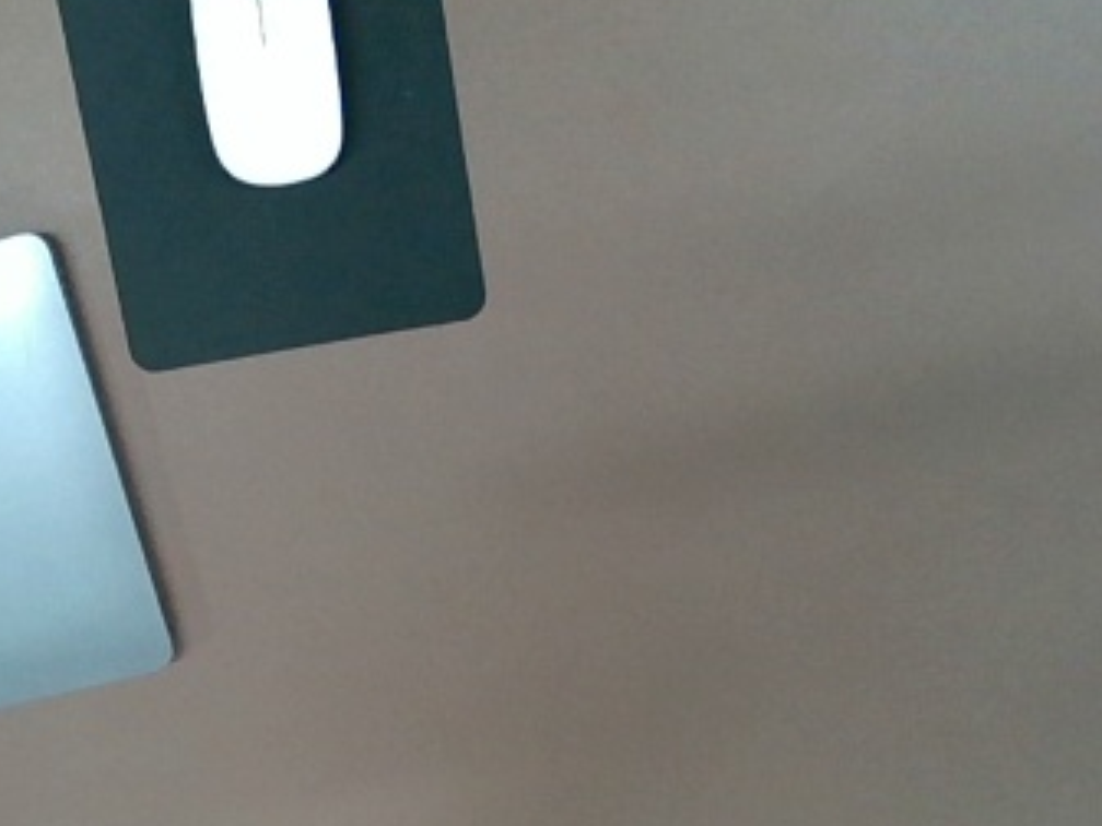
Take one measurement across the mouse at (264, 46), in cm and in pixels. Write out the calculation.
Physical size ≈ 5.7 cm
Endpoints: (199, 56), (332, 37)
Size in the image = √((332 - 199)² + (56 - 37)²) = 134 px
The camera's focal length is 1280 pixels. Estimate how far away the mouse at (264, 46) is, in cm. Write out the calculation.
Depth = focal length · physical size / size in the image = 1280 · 5.7 / 134 = 54.4 cm
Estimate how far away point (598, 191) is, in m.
0.570
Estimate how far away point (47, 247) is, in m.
0.568
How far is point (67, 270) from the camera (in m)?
0.579
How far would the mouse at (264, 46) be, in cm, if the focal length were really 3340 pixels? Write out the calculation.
Depth = focal length · physical size / size in the image = 3340 · 5.7 / 134 = 142.1 cm
